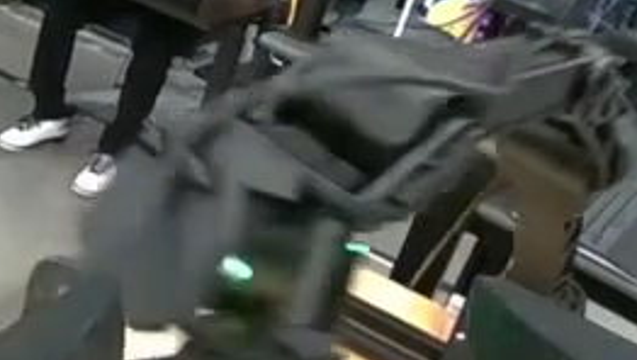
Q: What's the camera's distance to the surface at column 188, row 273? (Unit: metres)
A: 0.277 m.
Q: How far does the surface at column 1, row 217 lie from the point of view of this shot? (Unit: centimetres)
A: 234.9 cm.
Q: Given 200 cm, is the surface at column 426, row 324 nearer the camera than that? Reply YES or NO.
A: YES.
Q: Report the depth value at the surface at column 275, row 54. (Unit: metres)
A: 1.279 m.
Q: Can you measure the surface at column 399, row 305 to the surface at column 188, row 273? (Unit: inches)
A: 26.8 in.
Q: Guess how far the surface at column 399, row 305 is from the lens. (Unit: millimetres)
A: 935 mm.
